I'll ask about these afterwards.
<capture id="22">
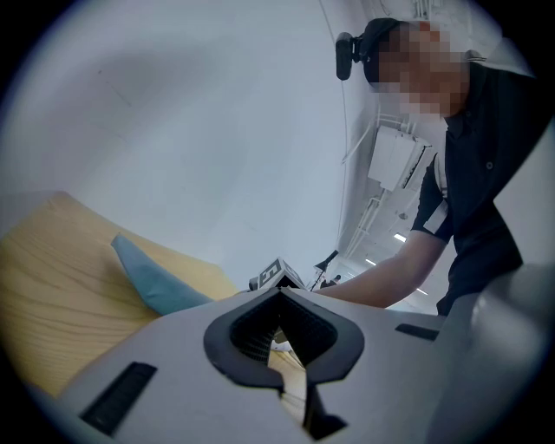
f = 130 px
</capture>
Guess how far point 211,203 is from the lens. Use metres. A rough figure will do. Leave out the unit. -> 0.4
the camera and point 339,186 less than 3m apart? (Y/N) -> Y.
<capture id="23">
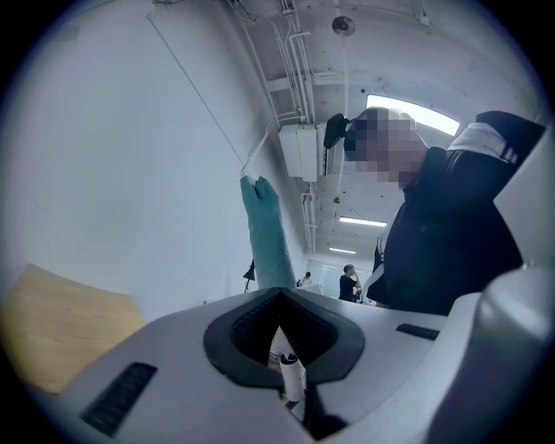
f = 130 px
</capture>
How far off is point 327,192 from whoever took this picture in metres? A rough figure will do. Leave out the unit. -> 3.6
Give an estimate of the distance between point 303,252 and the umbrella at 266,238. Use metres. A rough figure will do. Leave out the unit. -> 6.3
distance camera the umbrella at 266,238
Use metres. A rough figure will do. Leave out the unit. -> 0.2
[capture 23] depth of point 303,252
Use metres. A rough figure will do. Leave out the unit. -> 6.2
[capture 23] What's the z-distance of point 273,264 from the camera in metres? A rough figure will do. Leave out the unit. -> 0.2
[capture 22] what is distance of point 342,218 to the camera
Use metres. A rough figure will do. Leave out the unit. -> 2.5
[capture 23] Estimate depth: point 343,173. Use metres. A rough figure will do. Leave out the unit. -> 2.7
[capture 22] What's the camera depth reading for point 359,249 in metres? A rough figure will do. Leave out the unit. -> 5.8
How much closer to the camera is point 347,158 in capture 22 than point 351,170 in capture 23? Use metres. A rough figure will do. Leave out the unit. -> 1.3
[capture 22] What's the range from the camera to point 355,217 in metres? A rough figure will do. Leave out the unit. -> 3.8
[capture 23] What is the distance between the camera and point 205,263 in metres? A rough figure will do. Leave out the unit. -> 1.0
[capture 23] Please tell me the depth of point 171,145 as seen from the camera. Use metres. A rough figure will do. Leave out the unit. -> 0.6
